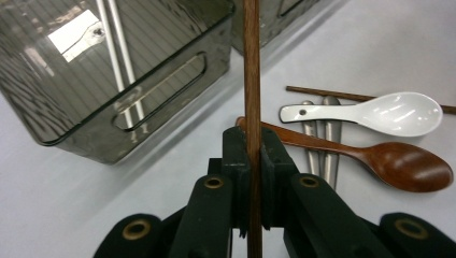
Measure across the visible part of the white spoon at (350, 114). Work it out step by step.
Actual size ~ 13.6 cm
Endpoints: (280, 114), (442, 114)
Size in the image = 442 - 280 = 162 px
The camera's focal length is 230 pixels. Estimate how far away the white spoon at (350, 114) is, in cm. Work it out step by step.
Distance from the camera = focal length * actual size / size in the image = 230 * 13.6 / 162 = 19.3 cm
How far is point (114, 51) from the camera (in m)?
0.238
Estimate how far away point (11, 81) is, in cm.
16.6
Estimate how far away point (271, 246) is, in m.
0.188
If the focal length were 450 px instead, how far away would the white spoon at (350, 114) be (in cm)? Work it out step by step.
Distance from the camera = focal length * actual size / size in the image = 450 * 13.6 / 162 = 37.8 cm
